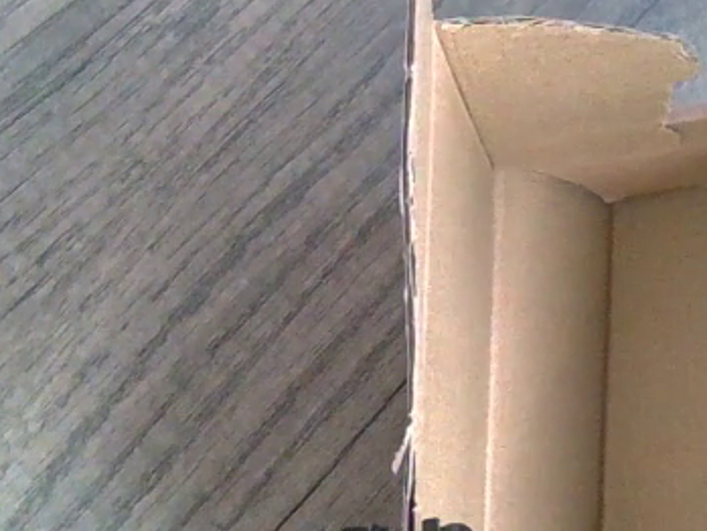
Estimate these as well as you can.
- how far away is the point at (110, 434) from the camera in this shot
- 209mm
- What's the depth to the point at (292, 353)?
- 222mm
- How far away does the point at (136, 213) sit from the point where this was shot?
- 218mm
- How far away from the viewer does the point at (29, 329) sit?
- 208mm
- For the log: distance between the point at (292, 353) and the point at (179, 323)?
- 32mm
